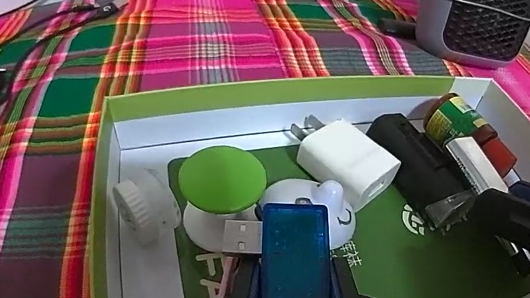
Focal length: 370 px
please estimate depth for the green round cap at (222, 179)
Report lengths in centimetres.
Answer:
~13.6 centimetres
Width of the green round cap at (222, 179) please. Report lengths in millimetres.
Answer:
~33 millimetres
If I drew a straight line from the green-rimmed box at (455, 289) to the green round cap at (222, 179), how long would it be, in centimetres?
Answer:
~11.3 centimetres
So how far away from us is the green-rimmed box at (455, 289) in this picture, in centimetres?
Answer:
~15.0 centimetres
